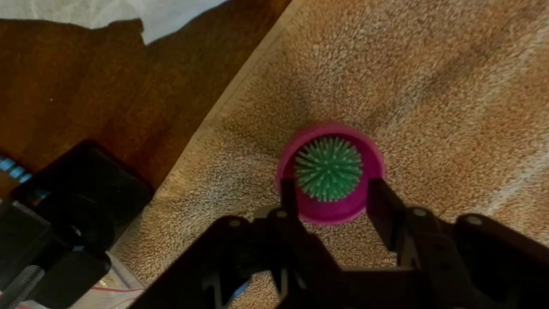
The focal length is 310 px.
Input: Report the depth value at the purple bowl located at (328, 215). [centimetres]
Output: 17.9 centimetres
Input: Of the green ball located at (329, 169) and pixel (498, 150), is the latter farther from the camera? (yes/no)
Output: yes
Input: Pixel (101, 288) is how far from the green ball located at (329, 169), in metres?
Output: 0.164 metres
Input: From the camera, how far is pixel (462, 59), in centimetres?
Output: 17.7 centimetres
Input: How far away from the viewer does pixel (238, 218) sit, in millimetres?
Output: 120 millimetres
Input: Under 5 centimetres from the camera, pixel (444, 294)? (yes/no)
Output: no
